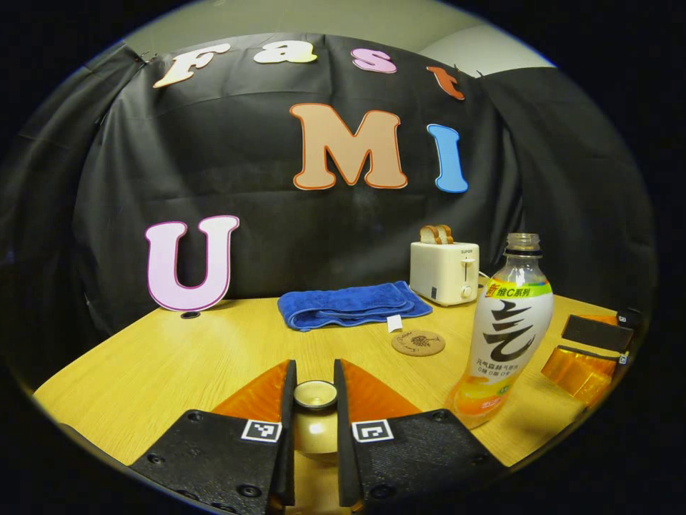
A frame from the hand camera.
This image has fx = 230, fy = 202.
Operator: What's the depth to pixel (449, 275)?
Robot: Around 18.9 in.
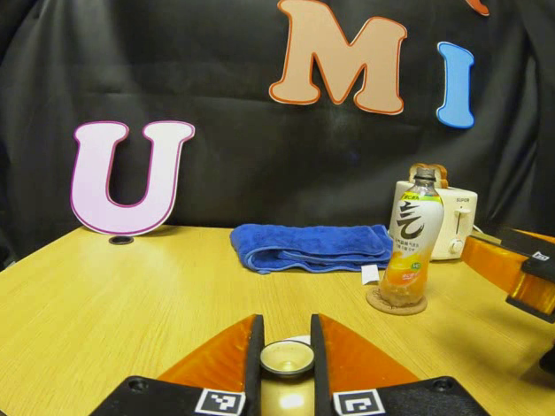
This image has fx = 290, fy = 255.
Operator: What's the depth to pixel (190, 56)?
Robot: Around 21.0 in.
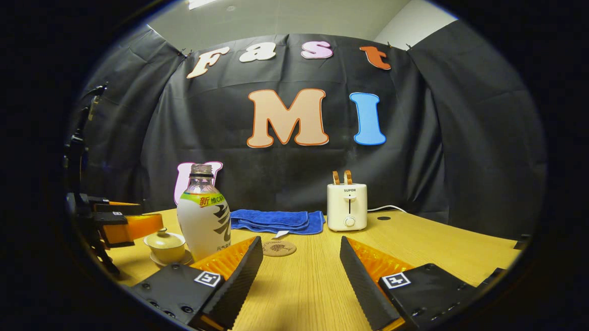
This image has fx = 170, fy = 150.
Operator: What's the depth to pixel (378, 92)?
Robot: Around 28.0 in.
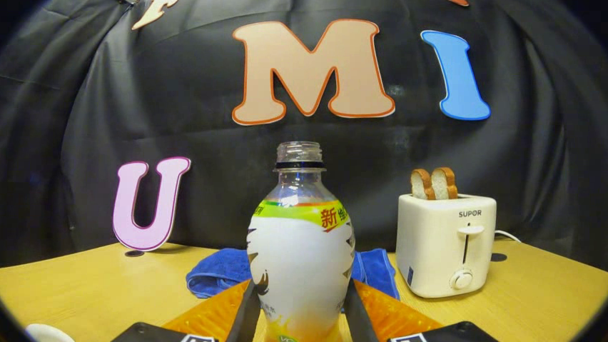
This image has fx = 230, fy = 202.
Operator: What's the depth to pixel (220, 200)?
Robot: Around 21.6 in.
